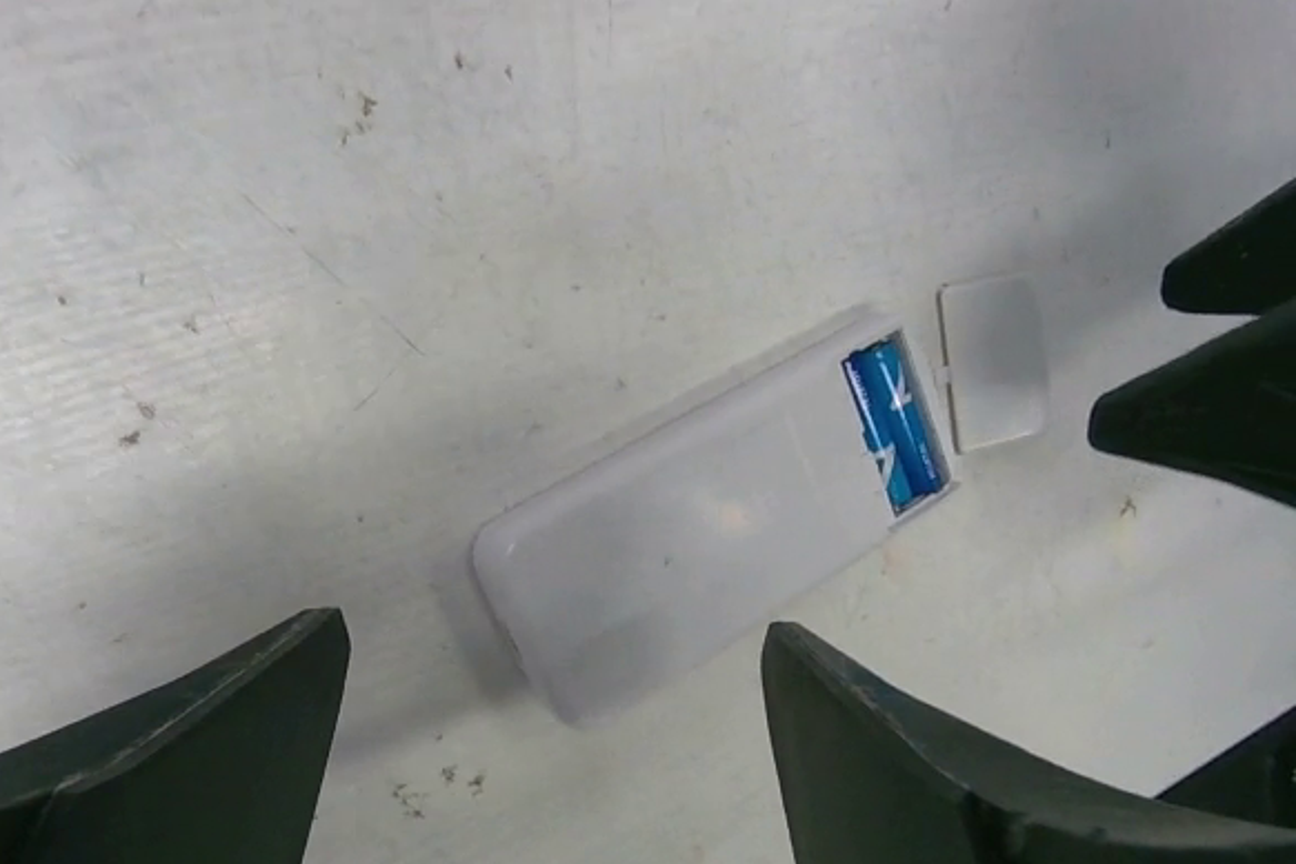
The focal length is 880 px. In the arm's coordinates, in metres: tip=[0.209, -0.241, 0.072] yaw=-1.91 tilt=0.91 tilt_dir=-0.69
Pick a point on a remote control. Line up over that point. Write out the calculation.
Remote control: pixel (696, 538)
Spot straight below the gripper: (461, 597)
Offset right in the image ≈ 0.054 m
Offset up in the image ≈ 0.014 m
Image right, in the arm's axes = (cos(yaw), sin(yaw)) = (cos(-1.91), sin(-1.91)) = (-0.333, -0.943)
Image up, in the arm's axes = (-sin(yaw), cos(yaw)) = (0.943, -0.333)
Move = offset right × image right + offset up × image up = 0.054 × (-0.333, -0.943) + 0.014 × (0.943, -0.333) = (-0.005, -0.056) m
Target = tip + move = (0.209, -0.241) + (-0.005, -0.056) = (0.204, -0.297) m
Distance to move = √((-0.005)² + (-0.056)²) = 0.056 m
Already lined up (within 0.02 m)? 0.056 ≥ 0.02, so no
